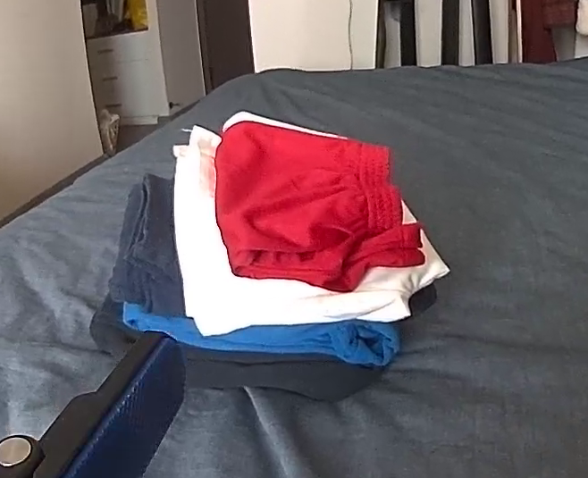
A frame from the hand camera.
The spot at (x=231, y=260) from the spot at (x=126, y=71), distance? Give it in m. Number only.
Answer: 3.487
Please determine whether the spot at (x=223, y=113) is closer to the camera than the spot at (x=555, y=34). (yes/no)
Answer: Yes
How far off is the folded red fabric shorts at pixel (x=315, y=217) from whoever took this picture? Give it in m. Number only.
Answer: 0.397
